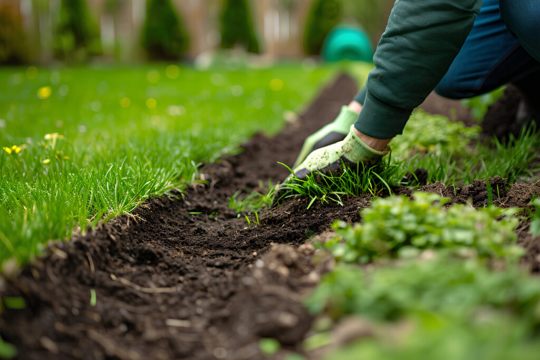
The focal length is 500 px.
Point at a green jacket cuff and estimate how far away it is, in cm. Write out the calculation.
Pixel: (381, 118)
Opposite edges: (358, 116), (406, 122)
Size in pixels = sqrt((406 - 358)^2 + (122 - 116)^2) = 48 px
True size ≈ 7.6 cm
Depth = focal length * true size / size in pixels = 500 * 7.6 / 48 = 79.2 cm
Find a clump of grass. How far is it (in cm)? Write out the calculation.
Pixel: (343, 183)
Opposite edges: (275, 193), (402, 175)
Size in pixels = sqrt((402 - 275)^2 + (193 - 175)^2) = 128 px
True size ≈ 21.7 cm
Depth = focal length * true size / size in pixels = 500 * 21.7 / 128 = 84.8 cm
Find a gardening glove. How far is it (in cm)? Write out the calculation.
Pixel: (333, 161)
Opposite edges: (275, 187), (387, 145)
Size in pixels = sqrt((387 - 275)^2 + (187 - 145)^2) = 120 px
True size ≈ 20.3 cm
Depth = focal length * true size / size in pixels = 500 * 20.3 / 120 = 84.6 cm
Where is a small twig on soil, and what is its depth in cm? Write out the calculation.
Pixel: (147, 289)
Opposite edges: (116, 279), (176, 292)
Size in pixels = sqrt((176 - 116)^2 + (292 - 279)^2) = 61 px
True size ≈ 7.8 cm
Depth = focal length * true size / size in pixels = 500 * 7.8 / 61 = 63.9 cm
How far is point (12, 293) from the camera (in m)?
0.549
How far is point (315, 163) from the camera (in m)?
0.861
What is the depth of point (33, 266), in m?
0.577
